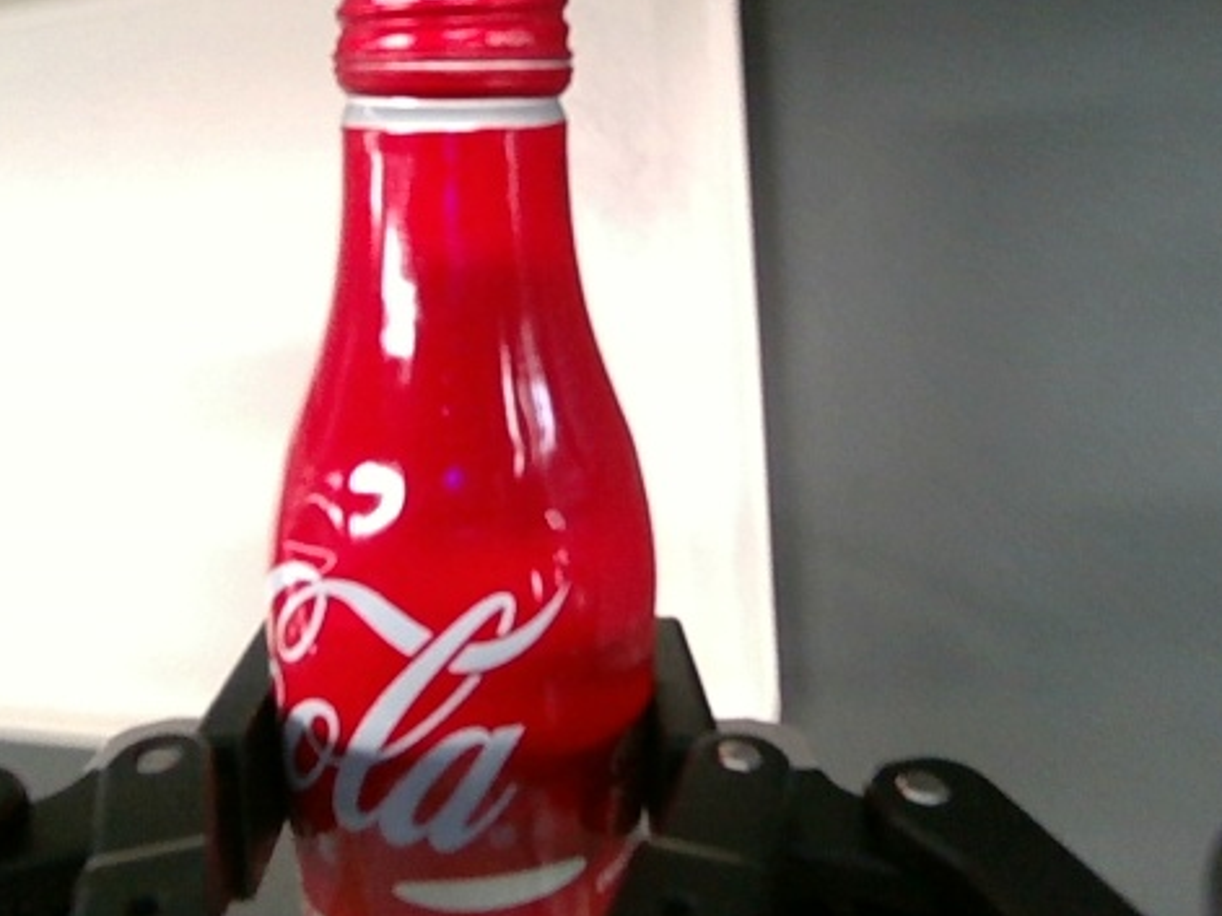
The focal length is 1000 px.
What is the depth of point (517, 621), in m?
0.112
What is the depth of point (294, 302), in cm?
32.6
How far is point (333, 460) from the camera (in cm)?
11.6
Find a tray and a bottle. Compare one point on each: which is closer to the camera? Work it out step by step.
Tray: at (29, 211), depth ≈ 34.8 cm
Bottle: at (463, 579), depth ≈ 11.1 cm
Depths: 11.1 < 34.8
Closer: bottle
